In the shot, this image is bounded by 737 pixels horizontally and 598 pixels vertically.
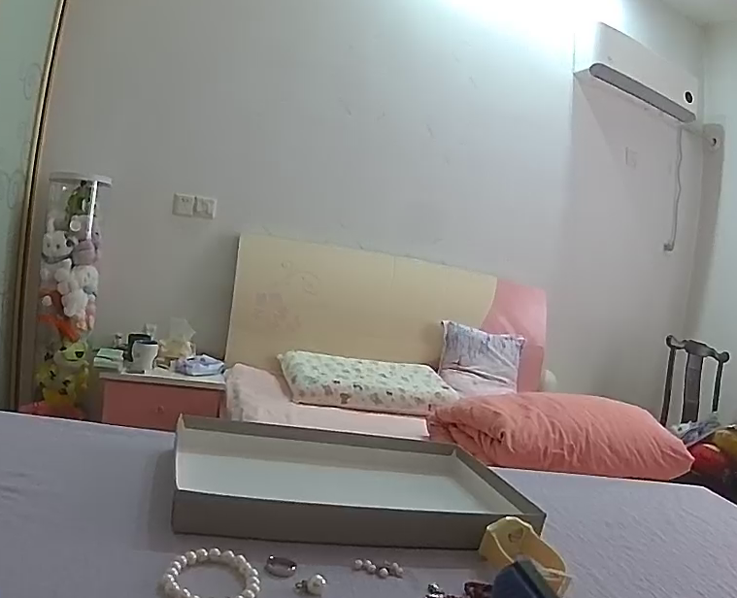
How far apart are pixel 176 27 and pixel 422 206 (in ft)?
4.46

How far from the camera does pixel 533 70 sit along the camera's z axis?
2866 millimetres

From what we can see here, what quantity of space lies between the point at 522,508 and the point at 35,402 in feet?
7.16

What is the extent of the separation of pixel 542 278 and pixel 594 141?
0.83 meters

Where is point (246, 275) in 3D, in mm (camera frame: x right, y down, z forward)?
(-501, -103, 2436)

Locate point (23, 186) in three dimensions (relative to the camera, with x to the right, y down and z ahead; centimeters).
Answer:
(-133.9, -50.4, 207.9)

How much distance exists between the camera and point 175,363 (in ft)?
7.32

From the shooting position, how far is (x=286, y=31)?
249.3cm

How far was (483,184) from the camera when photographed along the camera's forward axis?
2.81 meters

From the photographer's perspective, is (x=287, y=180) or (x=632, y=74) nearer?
(x=287, y=180)

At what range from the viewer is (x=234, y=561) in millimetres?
374

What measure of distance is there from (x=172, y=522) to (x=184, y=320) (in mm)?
1963

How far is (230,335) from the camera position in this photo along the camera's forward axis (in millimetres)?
2417

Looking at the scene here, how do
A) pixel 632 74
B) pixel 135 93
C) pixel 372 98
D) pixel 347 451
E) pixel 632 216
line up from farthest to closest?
pixel 632 216, pixel 632 74, pixel 372 98, pixel 135 93, pixel 347 451

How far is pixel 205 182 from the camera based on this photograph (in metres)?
2.43

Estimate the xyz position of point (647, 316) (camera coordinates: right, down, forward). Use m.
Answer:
(1.620, 0.040, 3.191)

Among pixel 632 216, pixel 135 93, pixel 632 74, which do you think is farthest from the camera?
pixel 632 216

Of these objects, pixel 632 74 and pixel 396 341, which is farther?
pixel 632 74

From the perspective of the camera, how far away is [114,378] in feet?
6.63

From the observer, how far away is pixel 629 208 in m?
3.10

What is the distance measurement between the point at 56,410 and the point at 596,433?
188.7 centimetres

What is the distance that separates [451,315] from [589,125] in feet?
4.43

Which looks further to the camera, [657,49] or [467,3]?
[657,49]
